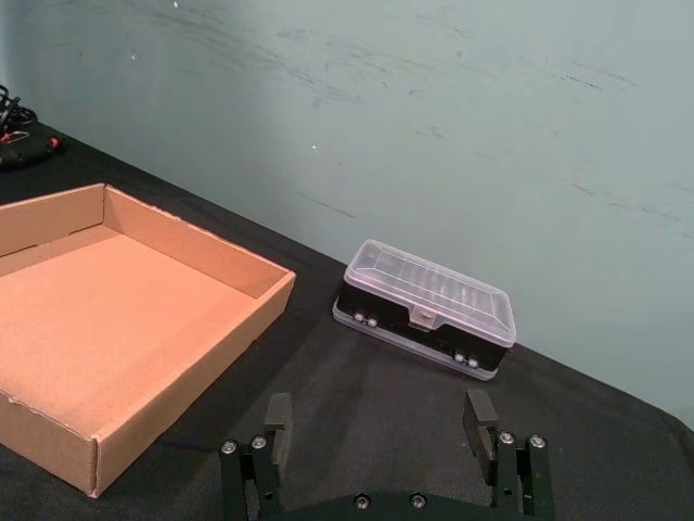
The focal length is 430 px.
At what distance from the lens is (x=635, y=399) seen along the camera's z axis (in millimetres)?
429

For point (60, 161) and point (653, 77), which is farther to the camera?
point (653, 77)

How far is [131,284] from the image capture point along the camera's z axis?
336 mm

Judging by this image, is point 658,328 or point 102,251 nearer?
point 102,251

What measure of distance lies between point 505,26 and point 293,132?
0.361 metres

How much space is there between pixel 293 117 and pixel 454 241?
1.125ft

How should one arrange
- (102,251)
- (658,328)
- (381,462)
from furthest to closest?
(658,328)
(102,251)
(381,462)

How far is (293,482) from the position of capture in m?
0.238

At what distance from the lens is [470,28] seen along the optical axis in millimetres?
591

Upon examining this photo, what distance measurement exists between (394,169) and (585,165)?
27.7 cm

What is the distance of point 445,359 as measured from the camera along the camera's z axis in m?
0.375

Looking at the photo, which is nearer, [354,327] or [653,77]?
[354,327]

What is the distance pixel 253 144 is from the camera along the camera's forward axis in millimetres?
771

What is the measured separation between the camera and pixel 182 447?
234 millimetres

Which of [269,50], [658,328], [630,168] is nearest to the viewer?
[630,168]

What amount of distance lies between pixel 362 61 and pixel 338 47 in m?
0.045

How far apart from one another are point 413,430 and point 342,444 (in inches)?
2.31

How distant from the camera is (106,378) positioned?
25.5 cm

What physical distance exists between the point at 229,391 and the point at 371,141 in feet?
1.685

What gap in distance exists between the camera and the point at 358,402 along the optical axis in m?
0.306

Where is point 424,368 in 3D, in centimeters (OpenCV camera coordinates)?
(6.7, 9.1, 36.5)

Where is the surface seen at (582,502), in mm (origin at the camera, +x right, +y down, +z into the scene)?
(166, 168, 296)

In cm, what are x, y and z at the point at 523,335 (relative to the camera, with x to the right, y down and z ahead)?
(29.7, 12.5, 71.3)
